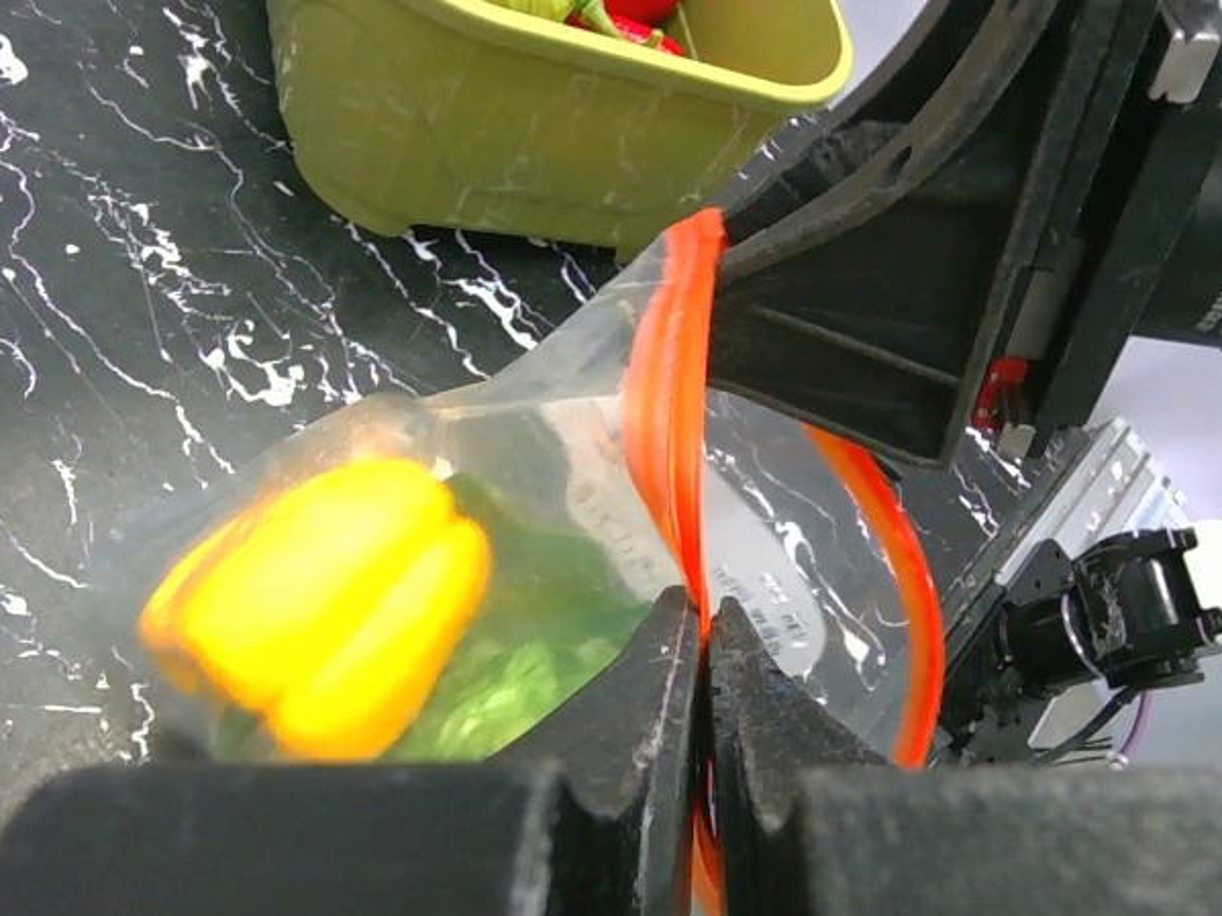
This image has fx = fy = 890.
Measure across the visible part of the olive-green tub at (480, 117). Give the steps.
True size ≈ 23.6 cm
Edges: (288, 126), (776, 126)
Size in pixels = 776 - 288 = 488 px
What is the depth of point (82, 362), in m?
0.368
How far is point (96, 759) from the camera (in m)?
0.319
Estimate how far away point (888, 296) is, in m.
0.168
